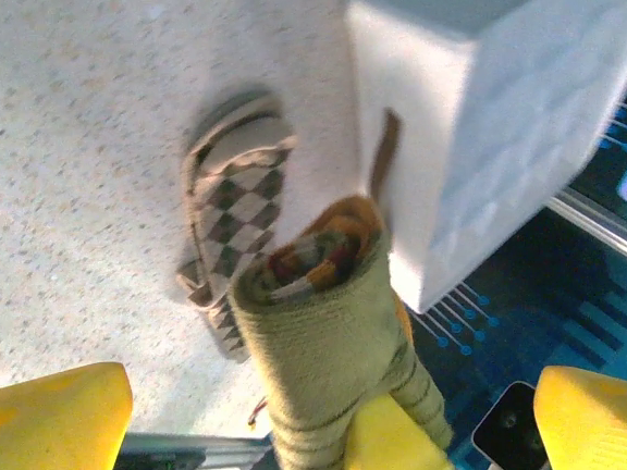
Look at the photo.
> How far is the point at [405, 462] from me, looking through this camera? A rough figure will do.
Around 14 cm
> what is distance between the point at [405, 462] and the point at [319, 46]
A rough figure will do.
Around 26 cm
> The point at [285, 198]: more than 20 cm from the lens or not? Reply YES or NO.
YES
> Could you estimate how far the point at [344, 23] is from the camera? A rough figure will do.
Around 30 cm
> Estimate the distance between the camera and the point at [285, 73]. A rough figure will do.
Around 29 cm
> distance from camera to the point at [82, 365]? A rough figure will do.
Around 34 cm
